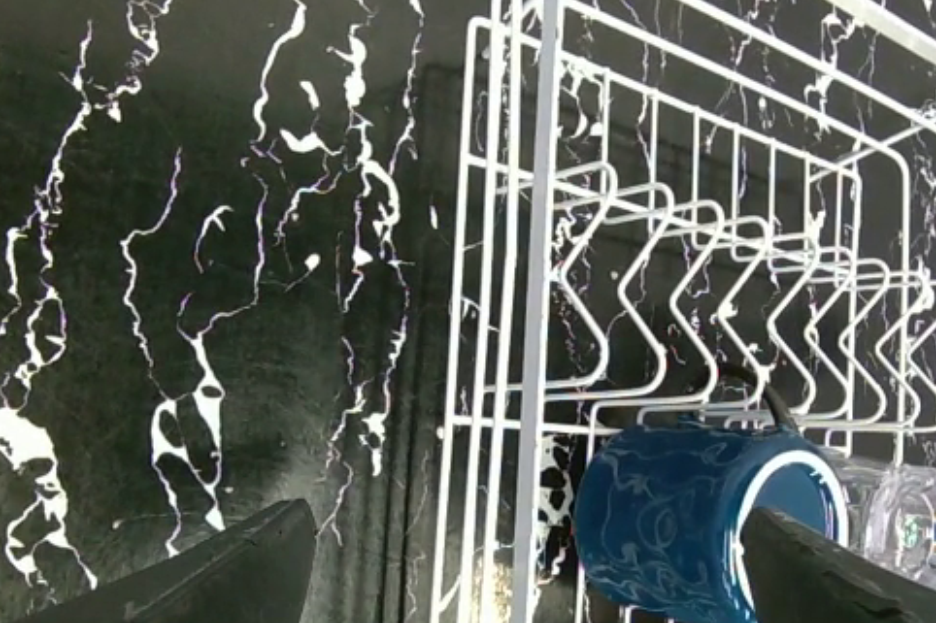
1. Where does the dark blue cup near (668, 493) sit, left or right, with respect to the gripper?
right
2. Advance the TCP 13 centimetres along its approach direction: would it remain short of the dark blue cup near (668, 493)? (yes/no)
no
